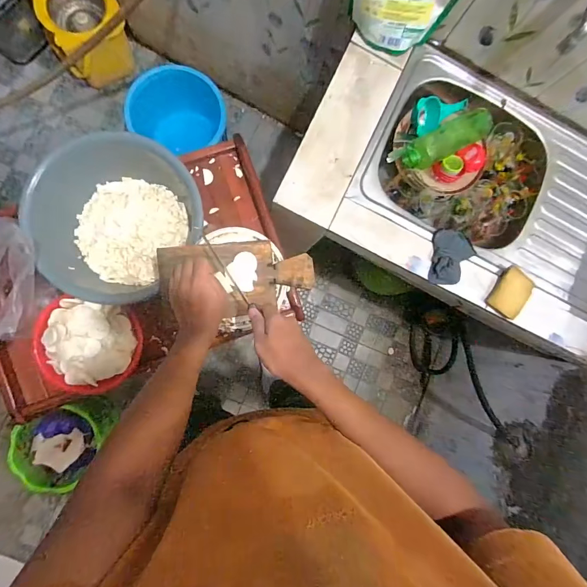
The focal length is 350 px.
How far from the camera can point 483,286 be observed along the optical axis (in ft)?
2.602

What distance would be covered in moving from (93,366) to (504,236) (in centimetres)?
93.1

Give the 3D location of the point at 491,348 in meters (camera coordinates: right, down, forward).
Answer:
(0.602, 0.166, 1.081)

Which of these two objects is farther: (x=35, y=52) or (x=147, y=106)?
(x=35, y=52)

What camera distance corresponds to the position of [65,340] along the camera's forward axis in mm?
660

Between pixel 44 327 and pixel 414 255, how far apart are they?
76.0 cm

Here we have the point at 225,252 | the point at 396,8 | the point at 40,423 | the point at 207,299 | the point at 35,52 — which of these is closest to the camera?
the point at 207,299

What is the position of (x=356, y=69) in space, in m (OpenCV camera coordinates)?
(0.136, -0.484, 0.765)

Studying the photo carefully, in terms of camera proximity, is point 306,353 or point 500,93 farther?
point 500,93

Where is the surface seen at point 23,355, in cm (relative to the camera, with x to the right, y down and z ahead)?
(-55.6, 12.9, 72.9)

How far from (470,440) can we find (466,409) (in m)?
0.092

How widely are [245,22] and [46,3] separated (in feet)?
2.196

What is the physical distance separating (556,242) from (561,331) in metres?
0.207

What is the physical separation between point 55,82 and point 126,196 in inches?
40.90

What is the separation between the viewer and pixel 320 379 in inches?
17.66

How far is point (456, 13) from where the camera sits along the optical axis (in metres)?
0.700

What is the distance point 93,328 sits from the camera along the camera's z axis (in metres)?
0.676

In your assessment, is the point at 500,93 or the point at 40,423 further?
the point at 40,423

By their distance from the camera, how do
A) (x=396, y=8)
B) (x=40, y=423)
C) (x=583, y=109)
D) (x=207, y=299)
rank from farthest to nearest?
(x=40, y=423) > (x=583, y=109) > (x=396, y=8) > (x=207, y=299)

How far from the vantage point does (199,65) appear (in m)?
1.326

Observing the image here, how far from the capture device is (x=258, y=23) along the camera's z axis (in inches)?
39.86

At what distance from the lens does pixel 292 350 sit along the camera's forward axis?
467 millimetres

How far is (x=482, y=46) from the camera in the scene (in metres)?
0.747
